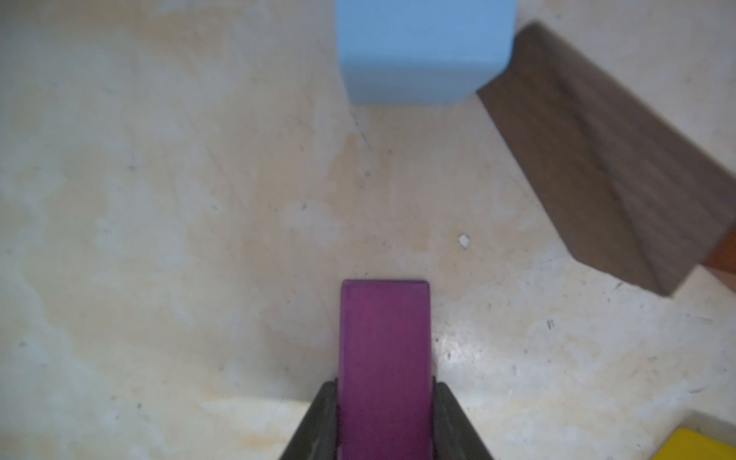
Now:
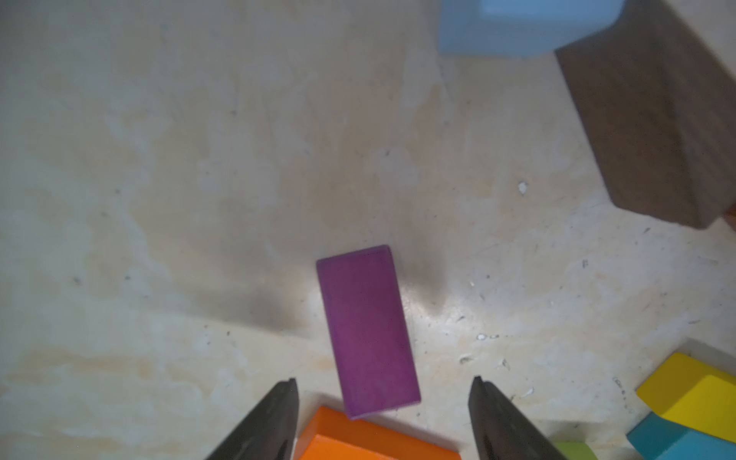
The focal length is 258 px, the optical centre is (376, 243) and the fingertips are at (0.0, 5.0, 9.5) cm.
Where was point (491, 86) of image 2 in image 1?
[413, 133]
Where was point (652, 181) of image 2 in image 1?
[601, 235]
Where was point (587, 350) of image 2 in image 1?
[570, 425]
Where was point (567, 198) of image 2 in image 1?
[517, 252]
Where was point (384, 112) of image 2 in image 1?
[296, 164]
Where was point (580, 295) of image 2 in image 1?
[551, 360]
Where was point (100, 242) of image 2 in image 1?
out of view
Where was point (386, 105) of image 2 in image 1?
[298, 156]
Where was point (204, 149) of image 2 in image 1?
[101, 206]
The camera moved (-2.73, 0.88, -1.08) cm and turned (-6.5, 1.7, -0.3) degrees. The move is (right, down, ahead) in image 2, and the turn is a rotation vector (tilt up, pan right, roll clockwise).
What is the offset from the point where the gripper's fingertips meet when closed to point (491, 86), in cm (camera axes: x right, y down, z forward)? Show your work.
Match in image 1: (413, 133)
Lens distortion: small
With the camera's turn undone = (413, 133) rotated by (6.5, -1.7, 0.3) degrees = (408, 97)
Disparity in x = 408 - 491 = -83 px
Pixels from centre = 408 - 376 = 32 px
Depth = (focal length · move right - pixels from centre · move ahead) / disparity = (258 · (-2.73) - 32 · (-1.08)) / (-83) = (-704.34 - (-34.56)) / (-83) = -669.78 / (-83) = 8.1 cm
Right of the camera ≈ 3.6 cm
Down from the camera ≈ -4.6 cm
From the fingertips = (right, down, depth) - fingertips = (3.6, -4.6, 8.1) - (0.0, 5.0, 9.5) = (3.6, -9.6, -1.4) cm
If I closed now, would that point be between the fingertips? no
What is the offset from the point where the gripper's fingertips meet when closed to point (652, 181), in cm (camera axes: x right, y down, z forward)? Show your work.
Match in image 1: (601, 235)
Lens distortion: small
With the camera's turn undone = (601, 235) rotated by (6.5, -1.7, 0.3) degrees = (590, 207)
Disparity in x = 590 - 652 = -62 px
Pixels from centre = 590 - 376 = 214 px
Depth = (focal length · move right - pixels from centre · move ahead) / disparity = (258 · (-2.73) - 214 · (-1.08)) / (-62) = (-704.34 - (-231.12)) / (-62) = -473.22 / (-62) = 7.6 cm
Right of the camera = (x - centre x) · depth / focal length = (652 - 376) · 7.6 / 258 = 8.1 cm
Down from the camera = (y - centre y) · depth / focal length = (181 - 243) · 7.6 / 258 = -1.8 cm
From the fingertips = (right, down, depth) - fingertips = (8.1, -1.8, 7.6) - (0.0, 5.0, 9.5) = (8.1, -6.8, -1.9) cm
If I closed now, would that point be between the fingertips? no
